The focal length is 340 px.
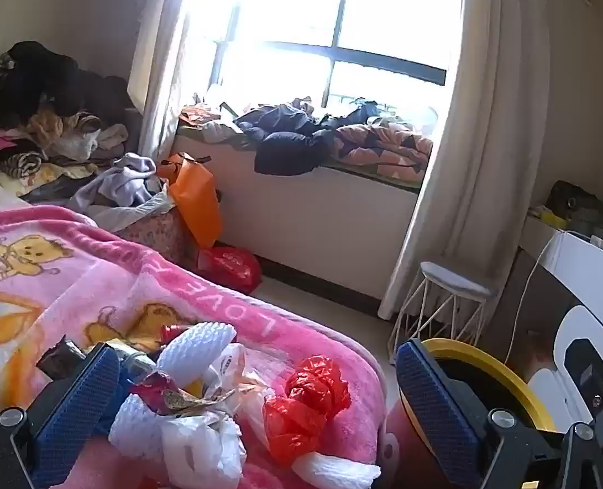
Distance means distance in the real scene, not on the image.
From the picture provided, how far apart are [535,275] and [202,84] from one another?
2.371 metres

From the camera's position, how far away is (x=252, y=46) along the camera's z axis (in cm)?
231.9

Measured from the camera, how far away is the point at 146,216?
54.74 inches

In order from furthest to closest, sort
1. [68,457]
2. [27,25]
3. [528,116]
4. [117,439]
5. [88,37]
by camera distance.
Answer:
[88,37], [27,25], [528,116], [117,439], [68,457]

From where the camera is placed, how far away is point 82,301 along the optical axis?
383 mm

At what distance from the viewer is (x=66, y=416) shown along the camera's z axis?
6.3 cm

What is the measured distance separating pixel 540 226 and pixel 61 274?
1501mm

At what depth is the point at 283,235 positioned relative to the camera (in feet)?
5.864

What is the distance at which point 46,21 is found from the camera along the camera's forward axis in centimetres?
149.8

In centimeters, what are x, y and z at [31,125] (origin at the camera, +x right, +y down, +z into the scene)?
(-126.9, -60.2, 117.8)

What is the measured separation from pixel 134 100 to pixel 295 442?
6.570 feet

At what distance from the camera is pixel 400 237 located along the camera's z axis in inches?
62.17

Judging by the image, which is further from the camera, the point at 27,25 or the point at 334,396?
the point at 27,25

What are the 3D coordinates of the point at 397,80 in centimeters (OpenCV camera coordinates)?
(68.3, -110.8, 206.5)

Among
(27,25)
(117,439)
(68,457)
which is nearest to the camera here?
(68,457)

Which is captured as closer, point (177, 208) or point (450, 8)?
point (177, 208)

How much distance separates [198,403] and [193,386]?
2.04 inches

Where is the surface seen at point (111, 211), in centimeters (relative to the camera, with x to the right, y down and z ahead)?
(-82.7, -15.2, 132.8)

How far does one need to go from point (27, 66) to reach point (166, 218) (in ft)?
3.700

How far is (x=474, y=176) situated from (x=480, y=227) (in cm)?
22.0

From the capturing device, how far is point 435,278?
117.6 cm

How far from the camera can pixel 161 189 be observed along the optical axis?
151.8cm

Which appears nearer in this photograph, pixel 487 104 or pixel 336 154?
pixel 487 104
